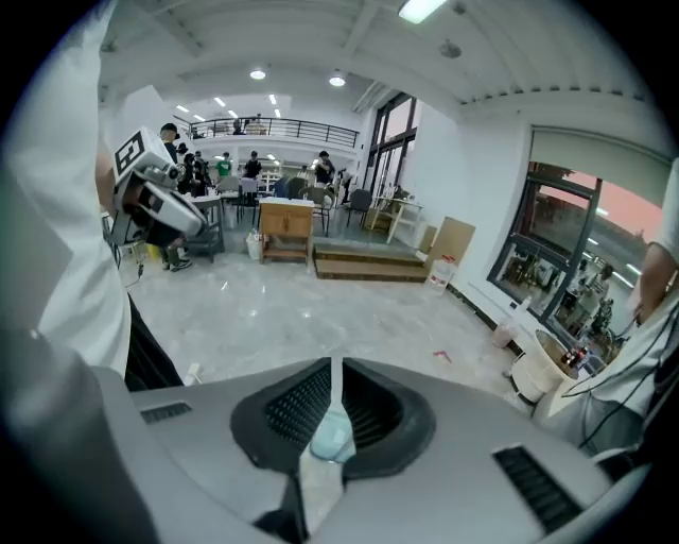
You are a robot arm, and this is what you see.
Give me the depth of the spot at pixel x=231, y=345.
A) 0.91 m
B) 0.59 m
A
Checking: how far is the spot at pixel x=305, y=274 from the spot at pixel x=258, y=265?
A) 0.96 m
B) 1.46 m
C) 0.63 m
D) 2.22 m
C
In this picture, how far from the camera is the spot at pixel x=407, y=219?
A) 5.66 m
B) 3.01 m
B
